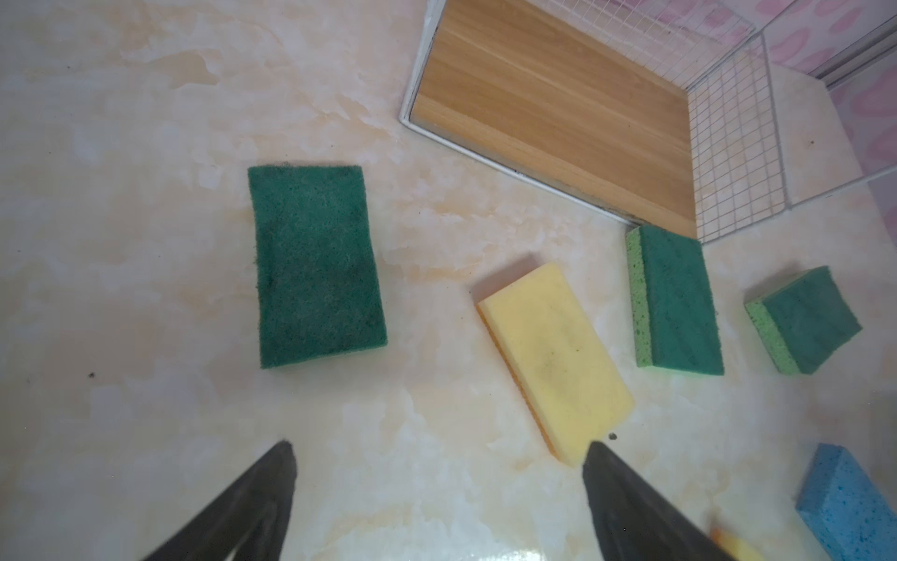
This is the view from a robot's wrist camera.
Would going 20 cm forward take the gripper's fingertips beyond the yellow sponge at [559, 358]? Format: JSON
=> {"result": true}
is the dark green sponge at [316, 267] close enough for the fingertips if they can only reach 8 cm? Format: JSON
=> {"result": false}
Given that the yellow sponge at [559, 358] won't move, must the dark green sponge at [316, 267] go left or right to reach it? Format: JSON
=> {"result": "right"}
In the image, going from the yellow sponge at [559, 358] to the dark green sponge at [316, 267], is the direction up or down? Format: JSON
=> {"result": "up"}
